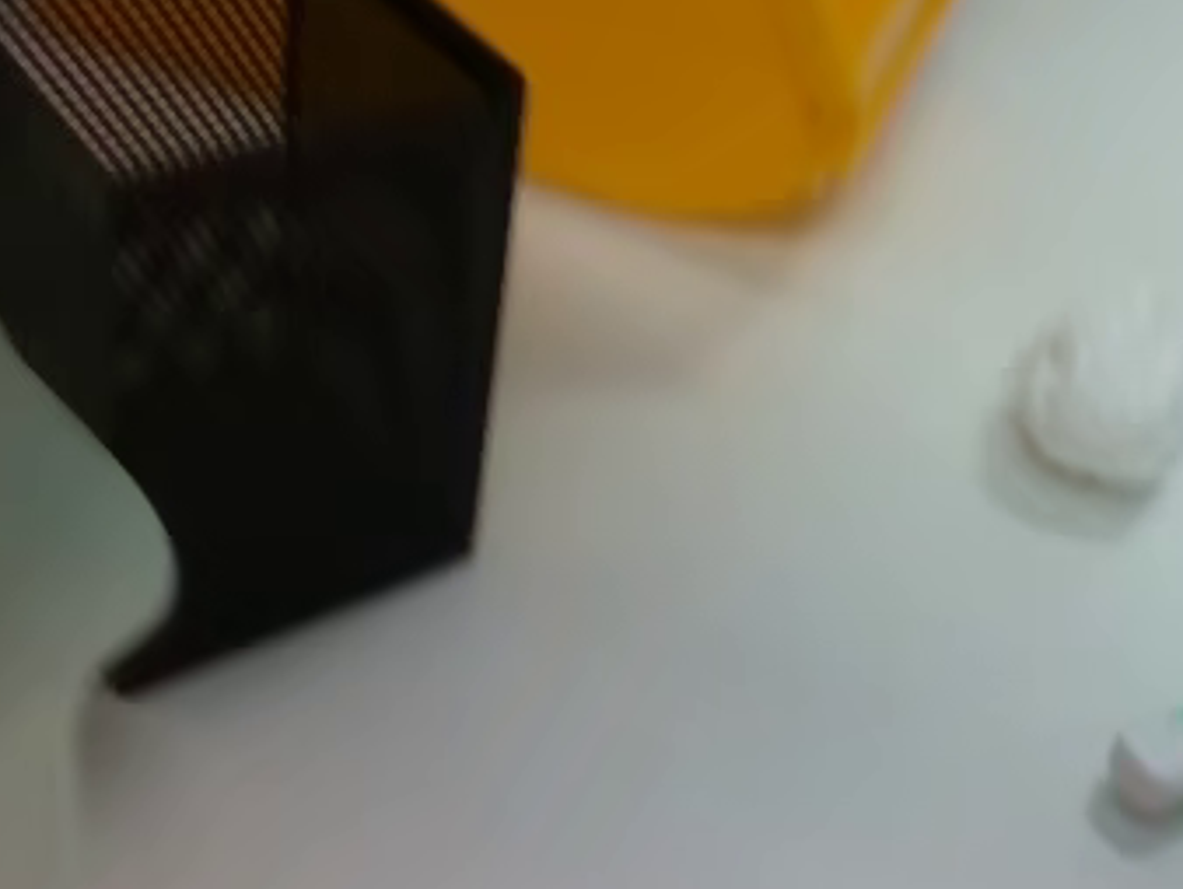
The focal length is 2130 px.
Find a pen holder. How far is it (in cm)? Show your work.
Position in the image: (236, 264)
Edges: (2, 328), (507, 251)
Apparent span = √((507 − 2)² + (328 − 251)²) = 511 px
True span ≈ 8.2 cm
Distance = focal length × true span ÷ apparent span = 2130 × 8.2 ÷ 511 = 34.2 cm
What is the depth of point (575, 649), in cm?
40.4
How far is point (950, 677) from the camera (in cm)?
41.7
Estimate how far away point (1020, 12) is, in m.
0.646
